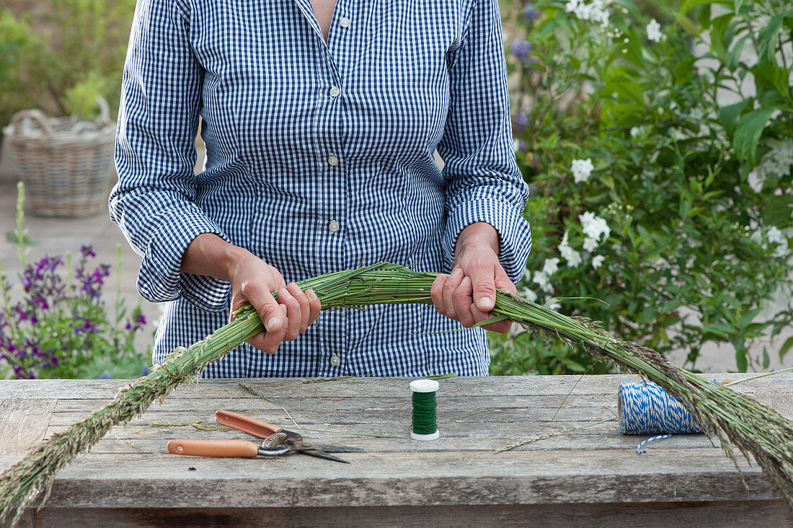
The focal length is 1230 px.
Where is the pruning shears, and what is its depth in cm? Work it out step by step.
Position in the image: (251, 449)
Edge pixels: (171, 441), (361, 450)
Span in pixels = √((361 − 171)² + (450 − 441)²) = 190 px
True span ≈ 18.0 cm
Depth = focal length × true span / span in pixels = 1230 × 18.0 / 190 = 116.5 cm
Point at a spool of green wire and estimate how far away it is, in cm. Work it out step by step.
Position in the image: (424, 410)
Edge pixels: (423, 379), (424, 440)
Span in pixels = √((424 − 423)² + (440 − 379)²) = 61 px
True span ≈ 5.9 cm
Depth = focal length × true span / span in pixels = 1230 × 5.9 / 61 = 119.0 cm
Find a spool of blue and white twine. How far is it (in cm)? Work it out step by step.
Position in the image: (652, 412)
Edge pixels: (617, 399), (702, 432)
Span in pixels = √((702 − 617)² + (432 − 399)²) = 91 px
True span ≈ 8.9 cm
Depth = focal length × true span / span in pixels = 1230 × 8.9 / 91 = 120.3 cm
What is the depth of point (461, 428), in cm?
122.9
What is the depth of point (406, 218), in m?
1.40
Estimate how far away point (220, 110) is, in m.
1.33
